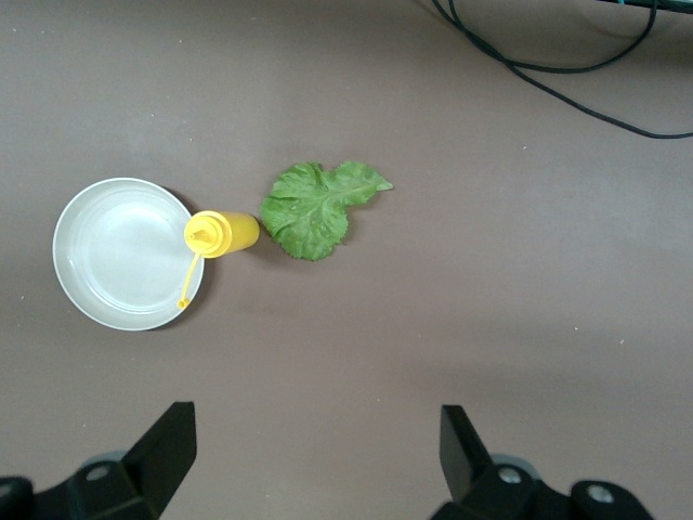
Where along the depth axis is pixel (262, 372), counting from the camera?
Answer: 22.7 inches
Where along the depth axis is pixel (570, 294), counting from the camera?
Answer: 21.9 inches
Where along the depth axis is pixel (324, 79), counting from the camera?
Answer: 21.1 inches
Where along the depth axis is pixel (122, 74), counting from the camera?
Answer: 21.3 inches
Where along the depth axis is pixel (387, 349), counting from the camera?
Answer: 22.4 inches
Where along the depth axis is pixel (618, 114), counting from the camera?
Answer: 20.9 inches
